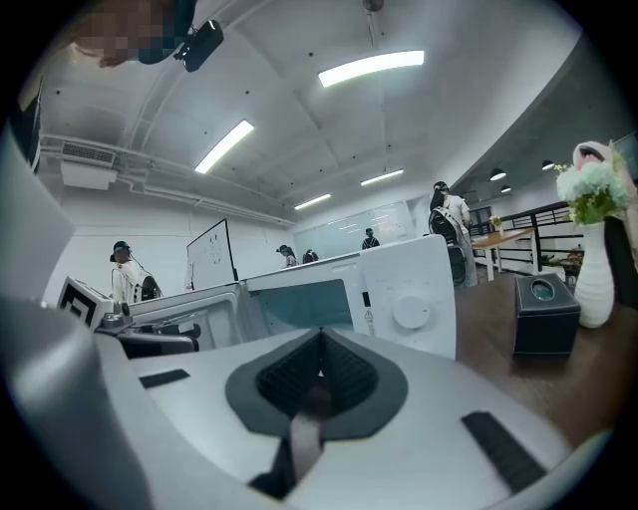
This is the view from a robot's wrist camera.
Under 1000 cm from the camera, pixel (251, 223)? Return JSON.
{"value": true}

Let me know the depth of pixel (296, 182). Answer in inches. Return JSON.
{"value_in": 193.4}

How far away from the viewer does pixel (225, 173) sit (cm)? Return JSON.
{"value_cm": 338.5}

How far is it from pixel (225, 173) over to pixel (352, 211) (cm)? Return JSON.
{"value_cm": 412.5}

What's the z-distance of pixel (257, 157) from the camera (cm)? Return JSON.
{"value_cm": 325.9}

